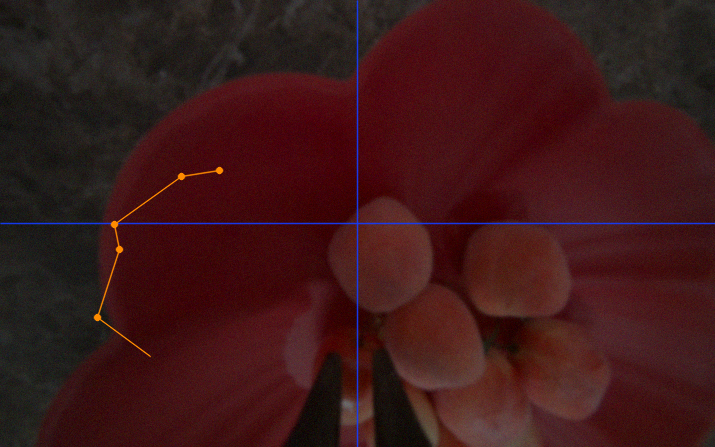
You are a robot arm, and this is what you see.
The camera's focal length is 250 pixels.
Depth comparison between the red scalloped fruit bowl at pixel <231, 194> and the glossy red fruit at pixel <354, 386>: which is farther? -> The glossy red fruit
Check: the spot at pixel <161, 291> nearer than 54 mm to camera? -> Nope
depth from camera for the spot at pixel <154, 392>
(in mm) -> About 84 mm
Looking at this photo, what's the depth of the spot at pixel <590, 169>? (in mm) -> About 99 mm
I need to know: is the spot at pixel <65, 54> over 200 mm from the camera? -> Nope
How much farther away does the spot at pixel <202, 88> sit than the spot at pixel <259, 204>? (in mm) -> About 21 mm
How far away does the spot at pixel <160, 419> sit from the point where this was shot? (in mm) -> About 88 mm
